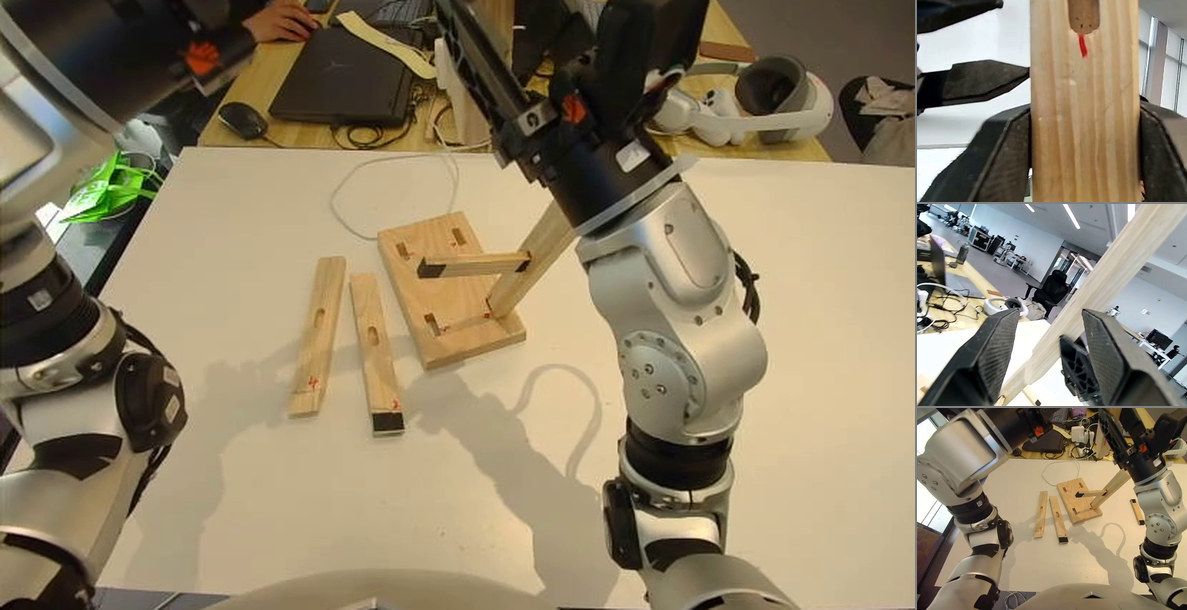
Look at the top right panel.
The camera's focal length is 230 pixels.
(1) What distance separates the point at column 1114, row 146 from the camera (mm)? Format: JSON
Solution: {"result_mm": 80}
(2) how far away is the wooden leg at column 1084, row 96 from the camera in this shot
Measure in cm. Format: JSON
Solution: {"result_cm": 8.1}
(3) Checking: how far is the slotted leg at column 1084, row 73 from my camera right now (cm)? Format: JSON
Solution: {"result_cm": 8.0}
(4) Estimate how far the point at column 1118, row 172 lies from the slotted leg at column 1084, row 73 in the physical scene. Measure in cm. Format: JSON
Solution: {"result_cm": 3.8}
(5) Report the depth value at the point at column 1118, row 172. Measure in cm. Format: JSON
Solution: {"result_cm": 8.0}
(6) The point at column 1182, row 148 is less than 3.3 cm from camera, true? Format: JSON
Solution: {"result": false}
